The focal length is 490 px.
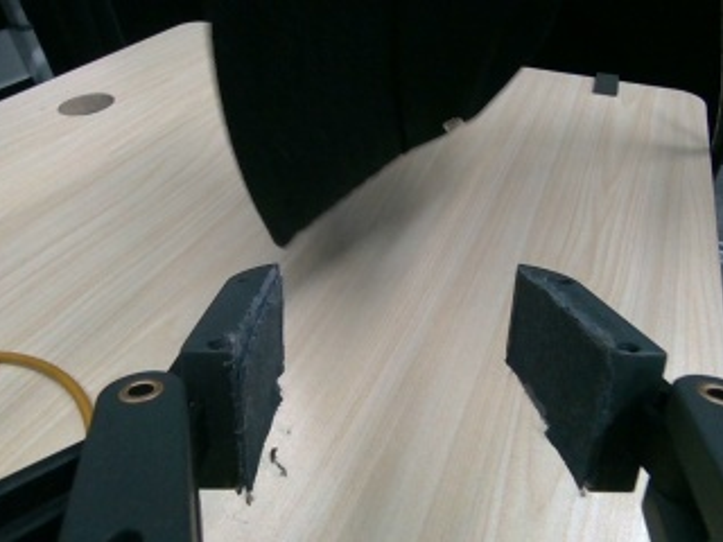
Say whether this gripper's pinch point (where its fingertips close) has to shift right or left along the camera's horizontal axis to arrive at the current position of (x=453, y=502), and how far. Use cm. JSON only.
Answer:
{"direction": "right", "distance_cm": 2.6}

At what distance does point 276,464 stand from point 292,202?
0.371 feet

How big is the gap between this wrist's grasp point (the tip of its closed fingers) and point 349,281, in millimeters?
161

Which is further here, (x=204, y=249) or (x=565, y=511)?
(x=204, y=249)

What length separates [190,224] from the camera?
0.313 meters

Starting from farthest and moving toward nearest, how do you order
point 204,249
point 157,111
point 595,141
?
point 157,111, point 595,141, point 204,249

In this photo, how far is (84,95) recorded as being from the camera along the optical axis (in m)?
0.464

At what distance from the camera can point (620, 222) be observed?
1.025 ft

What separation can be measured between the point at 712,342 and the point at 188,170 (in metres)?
0.342

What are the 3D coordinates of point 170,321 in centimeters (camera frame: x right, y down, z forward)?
(-9.9, 2.6, 25.1)

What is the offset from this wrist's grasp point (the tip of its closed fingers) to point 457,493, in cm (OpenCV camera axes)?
(2.8, 7.8, 7.3)

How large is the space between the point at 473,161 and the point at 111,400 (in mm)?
340

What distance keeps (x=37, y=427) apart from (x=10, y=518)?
182 millimetres

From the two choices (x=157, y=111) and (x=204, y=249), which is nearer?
(x=204, y=249)

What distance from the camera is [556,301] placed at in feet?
0.283

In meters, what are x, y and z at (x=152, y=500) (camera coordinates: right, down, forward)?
(-0.021, 0.023, 0.049)

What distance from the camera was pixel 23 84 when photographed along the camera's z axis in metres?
1.594

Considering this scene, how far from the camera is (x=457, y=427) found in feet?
0.678

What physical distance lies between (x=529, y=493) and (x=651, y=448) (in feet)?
0.428

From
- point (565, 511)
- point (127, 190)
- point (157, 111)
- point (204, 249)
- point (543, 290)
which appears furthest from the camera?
point (157, 111)

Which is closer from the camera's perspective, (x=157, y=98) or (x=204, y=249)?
(x=204, y=249)

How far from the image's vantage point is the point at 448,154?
375mm

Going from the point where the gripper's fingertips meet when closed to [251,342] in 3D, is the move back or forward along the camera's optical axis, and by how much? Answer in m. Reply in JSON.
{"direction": "back", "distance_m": 0.035}

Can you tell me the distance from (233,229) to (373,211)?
91 millimetres

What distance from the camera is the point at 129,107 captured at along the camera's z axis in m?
0.443

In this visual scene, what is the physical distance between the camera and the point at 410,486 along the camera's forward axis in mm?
188

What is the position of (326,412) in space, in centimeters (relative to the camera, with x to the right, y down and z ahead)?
(-1.5, 6.1, 21.2)
